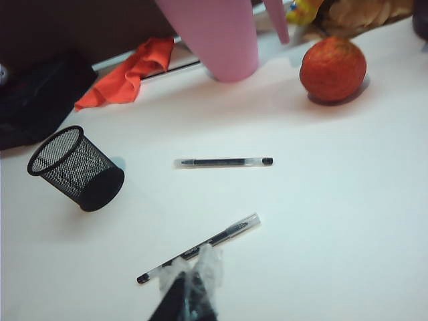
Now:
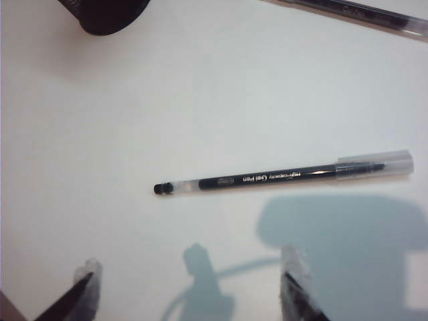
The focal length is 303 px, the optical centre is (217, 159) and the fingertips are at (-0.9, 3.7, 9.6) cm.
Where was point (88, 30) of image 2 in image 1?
[85, 208]
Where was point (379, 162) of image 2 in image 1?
[244, 221]
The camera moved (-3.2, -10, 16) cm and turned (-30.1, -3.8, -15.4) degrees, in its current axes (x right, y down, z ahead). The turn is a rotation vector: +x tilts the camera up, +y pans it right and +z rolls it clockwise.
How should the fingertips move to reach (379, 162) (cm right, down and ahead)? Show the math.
Match in image 1: (244, 221)
Lens distortion: small
Without the rotation = (244, 221) rotated by (30.1, 3.8, 15.4) degrees = (270, 67)
Shift in x = 270 - 379 = -109 px
Pixels from centre = 270 - 217 = 53 px
Depth = (focal length * move right - pixels from centre * move ahead) / shift = (303 * (-3.2) - 53 * 16) / (-109) = (-969.6 - 848) / (-109) = -1817.6 / (-109) = 16.7 cm
Right of the camera = (x - centre x) * depth / focal length = (379 - 217) * 16.7 / 303 = 8.9 cm
Down from the camera = (y - centre y) * depth / focal length = (162 - 159) * 16.7 / 303 = 0.2 cm
Offset = (right, down, depth) - fingertips = (8.9, 0.2, 16.7) - (-0.9, 3.7, 9.6) = (9.8, -3.5, 7.1) cm
Between the fingers? no
